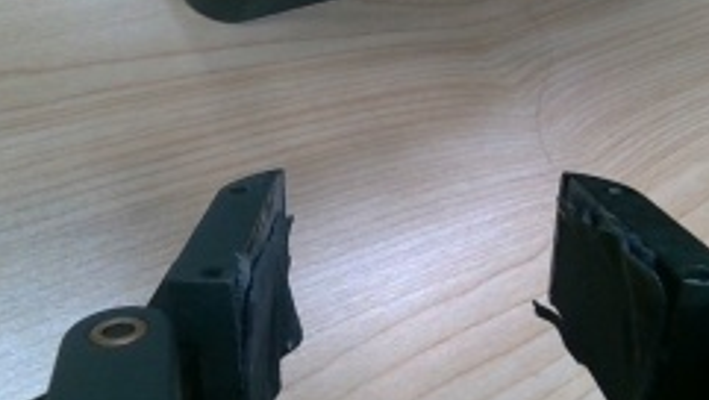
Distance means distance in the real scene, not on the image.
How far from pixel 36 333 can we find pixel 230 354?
75 mm

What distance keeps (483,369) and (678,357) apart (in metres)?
0.088

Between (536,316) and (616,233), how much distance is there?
0.294ft

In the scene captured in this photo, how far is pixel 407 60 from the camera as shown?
193 mm

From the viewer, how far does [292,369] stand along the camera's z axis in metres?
0.143

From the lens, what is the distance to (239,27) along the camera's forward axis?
179mm

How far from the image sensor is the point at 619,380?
83mm

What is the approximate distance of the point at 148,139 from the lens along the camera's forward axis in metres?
0.156

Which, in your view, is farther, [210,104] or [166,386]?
[210,104]

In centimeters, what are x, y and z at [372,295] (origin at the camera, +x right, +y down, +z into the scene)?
(0.4, 2.4, 15.7)

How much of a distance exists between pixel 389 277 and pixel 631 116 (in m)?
0.111

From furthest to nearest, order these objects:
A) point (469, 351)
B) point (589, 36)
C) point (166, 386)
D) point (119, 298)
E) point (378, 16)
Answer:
point (589, 36)
point (378, 16)
point (469, 351)
point (119, 298)
point (166, 386)

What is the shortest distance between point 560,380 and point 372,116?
0.285 ft

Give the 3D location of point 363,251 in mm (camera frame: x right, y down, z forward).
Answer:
(2, 13, 161)

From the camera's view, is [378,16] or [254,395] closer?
[254,395]

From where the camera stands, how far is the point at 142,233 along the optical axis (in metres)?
0.146

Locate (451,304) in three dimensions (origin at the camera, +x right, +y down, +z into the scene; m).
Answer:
(0.025, 0.027, 0.163)

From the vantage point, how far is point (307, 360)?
145 mm

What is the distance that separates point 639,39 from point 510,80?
0.215 ft

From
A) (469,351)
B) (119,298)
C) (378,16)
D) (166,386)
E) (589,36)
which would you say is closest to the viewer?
(166,386)

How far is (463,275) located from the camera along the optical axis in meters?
0.168

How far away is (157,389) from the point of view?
0.061 metres

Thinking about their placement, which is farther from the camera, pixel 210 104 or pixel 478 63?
pixel 478 63
